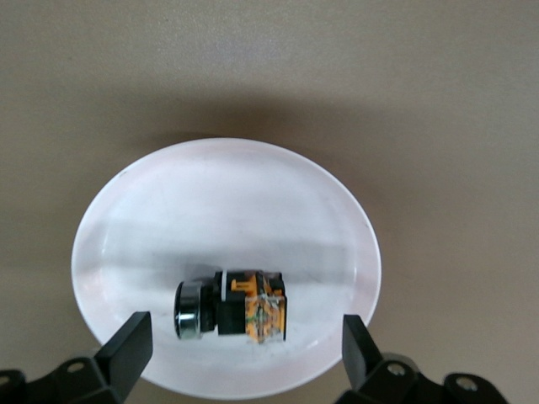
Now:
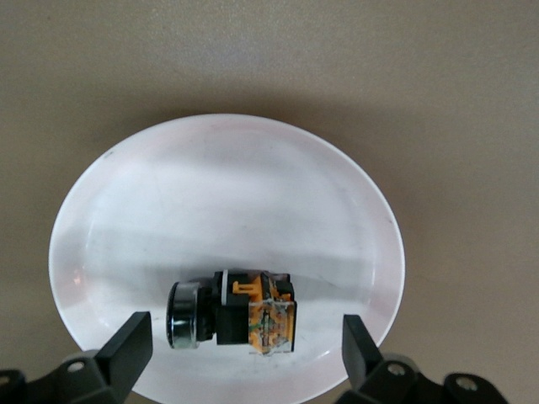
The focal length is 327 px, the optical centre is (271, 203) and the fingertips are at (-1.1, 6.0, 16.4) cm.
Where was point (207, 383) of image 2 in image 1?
[210, 370]
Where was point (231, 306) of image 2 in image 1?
[230, 302]
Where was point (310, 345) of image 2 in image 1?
[300, 335]
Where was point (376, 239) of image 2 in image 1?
[355, 240]
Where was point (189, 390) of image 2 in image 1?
[194, 377]
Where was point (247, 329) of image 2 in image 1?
[244, 321]
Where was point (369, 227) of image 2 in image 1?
[349, 230]
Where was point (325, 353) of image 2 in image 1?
[315, 343]
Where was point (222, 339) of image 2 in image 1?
[223, 330]
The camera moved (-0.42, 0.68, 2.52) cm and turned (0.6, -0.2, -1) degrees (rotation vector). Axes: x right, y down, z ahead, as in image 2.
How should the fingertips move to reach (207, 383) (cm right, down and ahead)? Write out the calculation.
Same point in image 1: (210, 370)
Lens distortion: small
Corrected for the turn = (210, 370) rotated by (-0.6, 0.2, 1) degrees = (208, 373)
Disparity in y = 373 - 383 = -10 px
Pixels from centre = 373 - 203 = 170 px
Depth = (focal length · move down - pixels from centre · move ahead) / disparity = (327 · 0.68 - 170 · 2.52) / (-10) = (222.36 - 428.4) / (-10) = -206.04 / (-10) = 20.6 cm
Right of the camera ≈ -4.1 cm
Down from the camera ≈ 11.5 cm
Offset = (right, down, depth) - fingertips = (-4.1, 11.5, 20.6) - (-1.1, 6.0, 16.4) = (-3.0, 5.5, 4.2) cm
Between the fingers? no
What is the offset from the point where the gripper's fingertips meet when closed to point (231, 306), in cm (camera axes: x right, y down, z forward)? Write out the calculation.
Same point in image 1: (230, 302)
Lens distortion: small
Corrected for the turn = (230, 302) rotated by (-0.6, 0.2, 1) degrees = (229, 305)
Disparity in x = 229 - 231 = -2 px, too small to triangulate
Estimated depth ≈ 16.3 cm
Right of the camera = (x - centre x) · depth / focal length = (231 - 271) · 16.3 / 327 = -2.0 cm
Down from the camera = (y - centre y) · depth / focal length = (306 - 203) · 16.3 / 327 = 5.1 cm
Offset = (right, down, depth) - fingertips = (-2.0, 5.1, 16.3) - (-1.1, 6.0, 16.4) = (-0.9, -0.9, -0.1) cm
Between the fingers? yes
